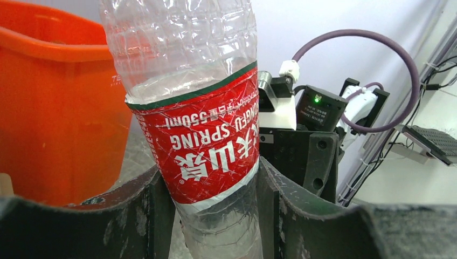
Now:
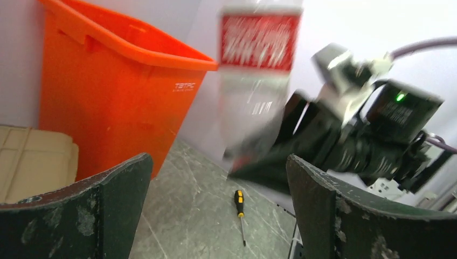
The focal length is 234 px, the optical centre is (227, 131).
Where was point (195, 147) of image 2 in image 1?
hidden
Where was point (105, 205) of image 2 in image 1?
on the gripper
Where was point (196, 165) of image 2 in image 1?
hidden
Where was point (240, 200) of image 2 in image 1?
hidden
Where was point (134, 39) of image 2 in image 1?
[48, 32]
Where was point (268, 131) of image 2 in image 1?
hidden
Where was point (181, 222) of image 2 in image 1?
hidden
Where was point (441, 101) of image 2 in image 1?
moved
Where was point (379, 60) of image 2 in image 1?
moved
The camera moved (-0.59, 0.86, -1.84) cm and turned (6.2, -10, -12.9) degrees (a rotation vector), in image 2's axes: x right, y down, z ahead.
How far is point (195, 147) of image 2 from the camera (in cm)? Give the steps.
Same point in image 1: hidden, so can't triangulate
Depth by eye ≈ 100.2 cm
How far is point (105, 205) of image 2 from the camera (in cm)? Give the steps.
Same point in image 1: it moves with the camera, so can't triangulate
Depth by eye ≈ 9.2 cm
